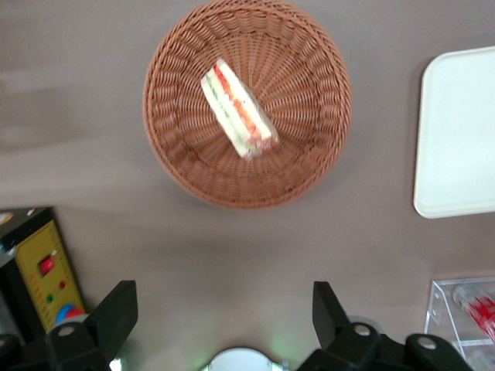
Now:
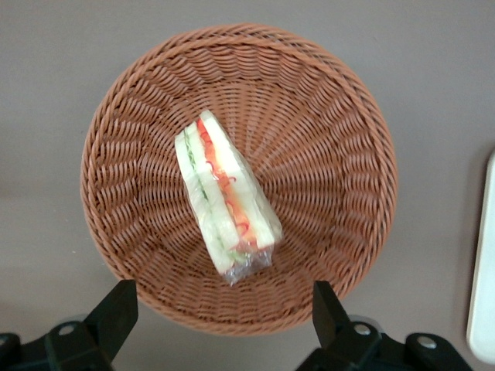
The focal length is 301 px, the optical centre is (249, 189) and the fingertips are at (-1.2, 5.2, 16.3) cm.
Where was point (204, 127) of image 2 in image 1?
[220, 71]
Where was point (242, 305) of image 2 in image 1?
[257, 192]
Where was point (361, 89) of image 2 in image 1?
[322, 32]
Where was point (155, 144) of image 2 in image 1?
[187, 87]
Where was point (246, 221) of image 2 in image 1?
[253, 125]
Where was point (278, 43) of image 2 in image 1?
[264, 6]
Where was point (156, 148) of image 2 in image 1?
[187, 89]
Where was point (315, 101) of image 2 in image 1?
[293, 44]
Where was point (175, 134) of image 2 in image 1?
[199, 78]
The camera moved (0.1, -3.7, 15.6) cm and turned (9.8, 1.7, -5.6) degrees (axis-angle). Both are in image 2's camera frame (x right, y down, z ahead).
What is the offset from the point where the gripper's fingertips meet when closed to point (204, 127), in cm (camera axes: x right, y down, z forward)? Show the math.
Same point in image 1: (220, 71)
Lens distortion: small
Corrected for the turn = (220, 71) rotated by (-9.8, -1.7, 5.6) degrees = (221, 124)
Disparity in x = 221 - 204 = 17 px
Pixels from centre = 221 - 249 = -28 px
Depth = (focal length * move right - pixels from centre * move ahead) / disparity = (301 * 0.1 - (-28) * 15.6) / 17 = (30.1 - (-436.8)) / 17 = 466.9 / 17 = 27.5 cm
Right of the camera = (x - centre x) * depth / focal length = (204 - 249) * 27.5 / 301 = -4.1 cm
Down from the camera = (y - centre y) * depth / focal length = (127 - 189) * 27.5 / 301 = -5.7 cm
Offset = (right, down, depth) - fingertips = (-4.1, -5.7, 27.5) - (-1.2, 5.2, 16.3) = (-2.9, -10.9, 11.2) cm
Would closing now pinch that exact spot? no
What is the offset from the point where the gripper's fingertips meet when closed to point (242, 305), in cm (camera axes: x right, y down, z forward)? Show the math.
Same point in image 1: (257, 192)
Lens distortion: small
Corrected for the turn = (257, 192) rotated by (-9.8, -1.7, 5.6) degrees = (245, 244)
Disparity in y = 244 - 305 = -61 px
Pixels from centre = 244 - 189 = 55 px
Depth = (focal length * move down - pixels from centre * move ahead) / disparity = (301 * (-3.7) - 55 * 15.6) / (-61) = (-1113.7 - 858) / (-61) = -1971.7 / (-61) = 32.3 cm
Right of the camera = (x - centre x) * depth / focal length = (242 - 249) * 32.3 / 301 = -0.8 cm
Down from the camera = (y - centre y) * depth / focal length = (305 - 189) * 32.3 / 301 = 12.4 cm
Offset = (right, down, depth) - fingertips = (-0.8, 12.4, 32.3) - (-1.2, 5.2, 16.3) = (0.4, 7.2, 16.0) cm
Would closing now pinch that exact spot? no
